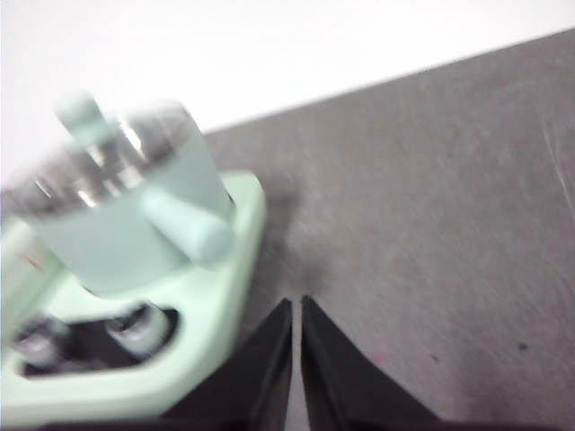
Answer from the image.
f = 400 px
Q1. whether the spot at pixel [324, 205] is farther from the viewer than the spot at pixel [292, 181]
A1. No.

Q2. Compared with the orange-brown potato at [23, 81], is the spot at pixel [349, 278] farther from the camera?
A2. This image doesn't seem to have an orange-brown potato in it.

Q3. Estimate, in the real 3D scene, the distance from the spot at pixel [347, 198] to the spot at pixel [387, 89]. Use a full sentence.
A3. The distance of the spot at pixel [347, 198] from the spot at pixel [387, 89] is about 304 mm.

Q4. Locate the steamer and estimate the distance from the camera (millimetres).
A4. [126, 224], 294 mm

